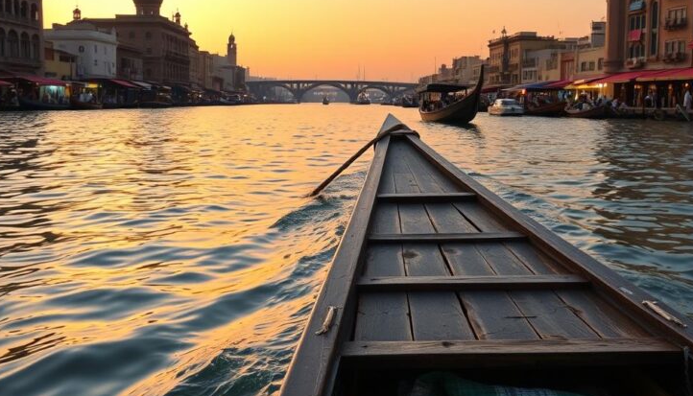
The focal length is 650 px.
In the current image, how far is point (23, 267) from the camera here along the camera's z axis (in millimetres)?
6018

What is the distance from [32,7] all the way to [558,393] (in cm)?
6855

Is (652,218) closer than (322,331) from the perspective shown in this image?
No

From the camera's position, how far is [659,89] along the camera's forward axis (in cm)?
4330

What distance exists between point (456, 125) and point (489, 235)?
33127mm

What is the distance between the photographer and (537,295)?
3.36 meters

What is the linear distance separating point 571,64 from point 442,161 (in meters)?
58.2

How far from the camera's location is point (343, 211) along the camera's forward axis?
30.0ft

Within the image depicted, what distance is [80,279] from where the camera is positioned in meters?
5.70

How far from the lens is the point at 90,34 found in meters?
73.8

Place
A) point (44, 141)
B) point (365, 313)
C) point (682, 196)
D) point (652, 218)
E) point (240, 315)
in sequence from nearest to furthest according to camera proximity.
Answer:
1. point (365, 313)
2. point (240, 315)
3. point (652, 218)
4. point (682, 196)
5. point (44, 141)

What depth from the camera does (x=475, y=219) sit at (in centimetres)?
573

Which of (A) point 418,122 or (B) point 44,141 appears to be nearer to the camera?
(B) point 44,141

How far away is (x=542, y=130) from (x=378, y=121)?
76.0 feet

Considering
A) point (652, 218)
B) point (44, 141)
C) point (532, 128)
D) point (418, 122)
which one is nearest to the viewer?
point (652, 218)

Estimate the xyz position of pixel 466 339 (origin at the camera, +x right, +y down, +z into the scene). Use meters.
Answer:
(0.51, 0.59, 2.71)

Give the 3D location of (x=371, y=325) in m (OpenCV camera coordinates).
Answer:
(0.12, 0.57, 2.95)

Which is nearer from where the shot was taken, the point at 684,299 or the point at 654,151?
the point at 684,299

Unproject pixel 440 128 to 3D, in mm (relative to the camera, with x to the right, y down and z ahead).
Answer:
(4918, -3625, 33587)

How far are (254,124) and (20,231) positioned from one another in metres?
33.6

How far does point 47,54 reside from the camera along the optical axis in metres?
64.7

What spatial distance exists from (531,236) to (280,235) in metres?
3.82

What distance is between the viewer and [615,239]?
694 centimetres
